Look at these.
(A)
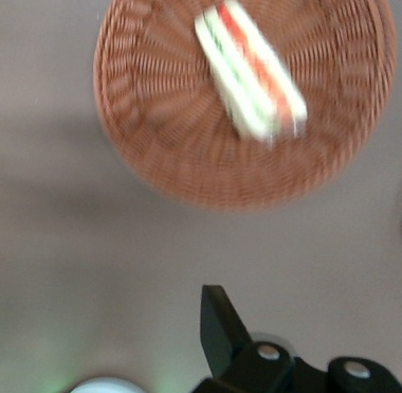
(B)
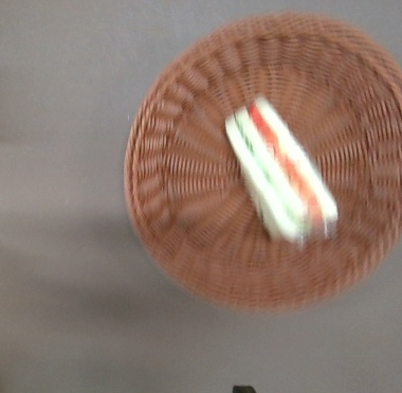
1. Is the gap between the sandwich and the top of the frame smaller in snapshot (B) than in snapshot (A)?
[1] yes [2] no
[2] no
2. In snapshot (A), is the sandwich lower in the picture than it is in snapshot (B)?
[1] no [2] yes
[1] no
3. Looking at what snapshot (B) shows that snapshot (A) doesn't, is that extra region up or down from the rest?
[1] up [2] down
[1] up
